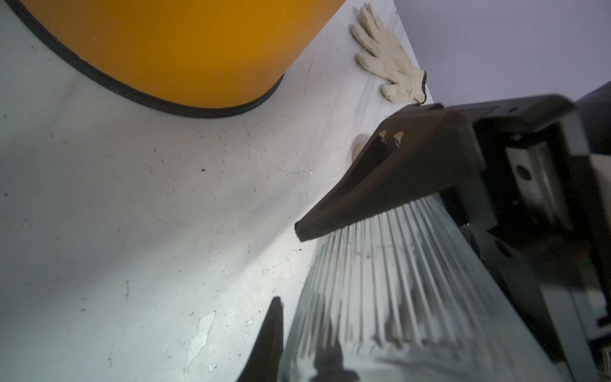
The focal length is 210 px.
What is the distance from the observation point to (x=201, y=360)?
169mm

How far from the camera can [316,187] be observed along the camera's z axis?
0.26 metres

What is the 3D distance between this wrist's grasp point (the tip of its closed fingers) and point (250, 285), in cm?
12.0

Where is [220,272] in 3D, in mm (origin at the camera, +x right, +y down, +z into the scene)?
(-70, 69, 186)

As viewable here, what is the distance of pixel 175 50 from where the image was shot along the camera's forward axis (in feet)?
0.41

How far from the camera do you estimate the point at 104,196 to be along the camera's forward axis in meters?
0.15

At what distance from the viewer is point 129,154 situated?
0.16 meters

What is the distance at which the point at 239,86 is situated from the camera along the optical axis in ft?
0.56

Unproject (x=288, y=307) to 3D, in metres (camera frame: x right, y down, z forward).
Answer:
(-0.012, 0.113, 0.218)

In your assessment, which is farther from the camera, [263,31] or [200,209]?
[200,209]

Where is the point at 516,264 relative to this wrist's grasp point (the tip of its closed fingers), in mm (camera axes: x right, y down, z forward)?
(82, -23, -13)

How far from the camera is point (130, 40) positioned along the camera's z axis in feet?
0.39

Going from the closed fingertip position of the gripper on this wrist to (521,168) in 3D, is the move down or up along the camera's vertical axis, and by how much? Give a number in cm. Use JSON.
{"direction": "up", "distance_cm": 5.7}

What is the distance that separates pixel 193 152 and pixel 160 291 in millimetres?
106

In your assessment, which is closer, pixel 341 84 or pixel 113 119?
pixel 113 119

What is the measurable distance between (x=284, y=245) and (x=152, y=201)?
0.407 feet

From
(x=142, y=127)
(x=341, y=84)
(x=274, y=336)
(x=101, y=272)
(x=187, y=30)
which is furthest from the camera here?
(x=341, y=84)

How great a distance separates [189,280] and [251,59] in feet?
0.53

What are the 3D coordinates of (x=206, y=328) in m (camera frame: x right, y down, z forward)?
(-0.076, 0.106, 0.174)

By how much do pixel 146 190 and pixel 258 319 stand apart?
142 mm

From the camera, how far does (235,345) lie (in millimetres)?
185

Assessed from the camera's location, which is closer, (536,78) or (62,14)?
(62,14)

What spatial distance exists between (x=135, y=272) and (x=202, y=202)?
0.214ft

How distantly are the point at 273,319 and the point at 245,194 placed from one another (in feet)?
0.46

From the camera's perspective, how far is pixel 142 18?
0.11 metres

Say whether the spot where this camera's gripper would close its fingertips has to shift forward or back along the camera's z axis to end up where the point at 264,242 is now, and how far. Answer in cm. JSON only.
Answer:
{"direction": "forward", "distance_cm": 11.8}

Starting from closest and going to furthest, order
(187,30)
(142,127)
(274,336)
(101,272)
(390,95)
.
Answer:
(274,336), (187,30), (101,272), (142,127), (390,95)
